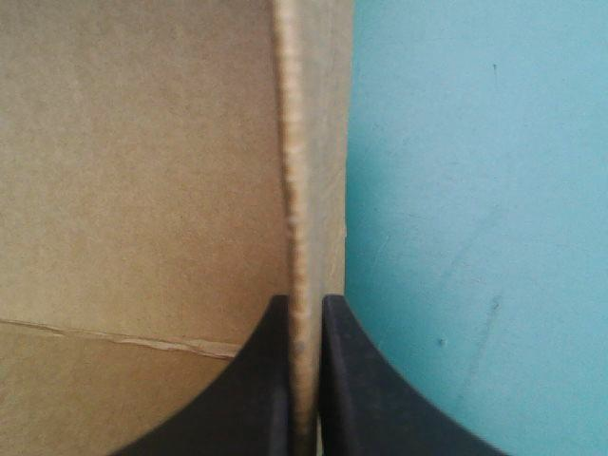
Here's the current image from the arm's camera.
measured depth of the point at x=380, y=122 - 30.9 cm
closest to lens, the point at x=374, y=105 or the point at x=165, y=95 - The point at x=165, y=95
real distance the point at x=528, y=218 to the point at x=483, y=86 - 8.8 cm
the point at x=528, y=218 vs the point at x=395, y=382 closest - The point at x=395, y=382
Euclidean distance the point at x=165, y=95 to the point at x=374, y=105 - 17.2 cm
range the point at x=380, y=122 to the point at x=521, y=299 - 13.8 cm
